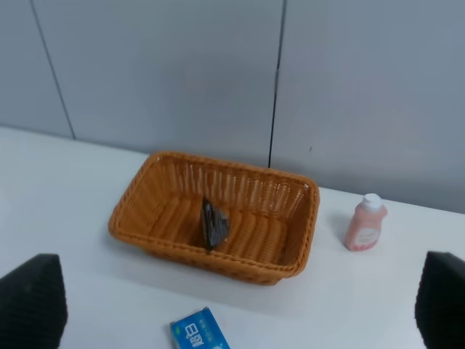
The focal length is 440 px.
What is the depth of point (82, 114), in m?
0.856
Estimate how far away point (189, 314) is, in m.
0.631
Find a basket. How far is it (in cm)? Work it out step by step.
Pixel: (157, 244)
Endpoints: (121, 196), (312, 236)
Apparent span = √((312 - 121)² + (236 - 196)²) = 195 px
Physical span ≈ 29.5 cm
Distance from the camera = focal length · physical span / apparent span = 440 · 29.5 / 195 = 66.6 cm
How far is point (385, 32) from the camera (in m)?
0.595
